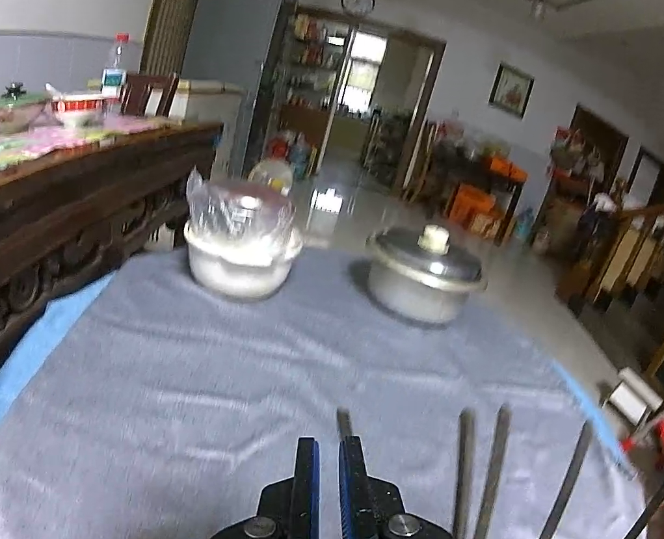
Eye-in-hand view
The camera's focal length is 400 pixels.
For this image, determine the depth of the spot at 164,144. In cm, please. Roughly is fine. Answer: Around 68 cm.
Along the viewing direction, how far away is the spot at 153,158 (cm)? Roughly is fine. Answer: Around 66 cm.
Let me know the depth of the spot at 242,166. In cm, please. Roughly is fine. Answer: Around 293 cm.
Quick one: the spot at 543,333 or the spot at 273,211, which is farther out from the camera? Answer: The spot at 543,333.
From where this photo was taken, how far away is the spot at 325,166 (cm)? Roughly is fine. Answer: Around 492 cm.
